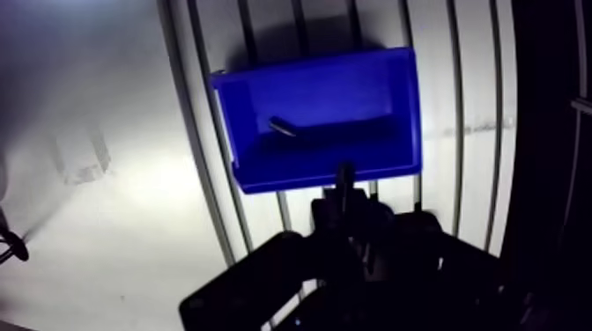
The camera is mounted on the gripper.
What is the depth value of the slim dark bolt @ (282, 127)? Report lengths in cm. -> 32.8 centimeters, roughly.
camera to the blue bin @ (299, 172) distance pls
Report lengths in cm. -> 28.9 centimeters.
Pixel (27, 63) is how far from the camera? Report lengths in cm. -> Depth: 31.5 centimeters.
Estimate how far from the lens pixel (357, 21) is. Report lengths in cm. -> Around 29.2 centimeters.
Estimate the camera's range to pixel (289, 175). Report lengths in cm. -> Its depth is about 28.8 centimeters.
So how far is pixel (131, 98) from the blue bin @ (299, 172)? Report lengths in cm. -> About 19.3 centimeters apart.
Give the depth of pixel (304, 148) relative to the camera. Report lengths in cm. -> Estimated at 32.0 centimeters.
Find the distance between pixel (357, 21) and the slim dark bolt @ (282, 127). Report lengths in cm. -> Roughly 12.6 centimeters.
